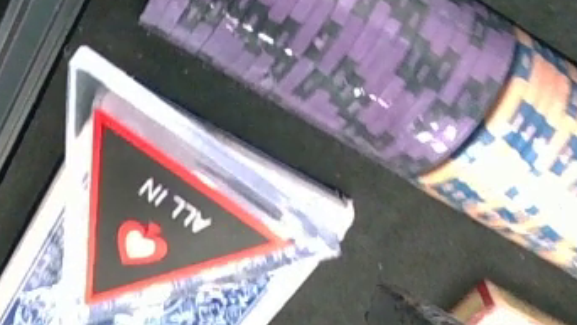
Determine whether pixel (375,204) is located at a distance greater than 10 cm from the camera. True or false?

True.

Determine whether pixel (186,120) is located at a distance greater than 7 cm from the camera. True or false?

True.

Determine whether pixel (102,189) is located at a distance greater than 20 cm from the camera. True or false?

False.

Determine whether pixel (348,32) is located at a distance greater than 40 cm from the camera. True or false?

False.

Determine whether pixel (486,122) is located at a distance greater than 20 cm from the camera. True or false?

False.

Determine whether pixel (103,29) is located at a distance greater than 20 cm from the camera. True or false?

False.

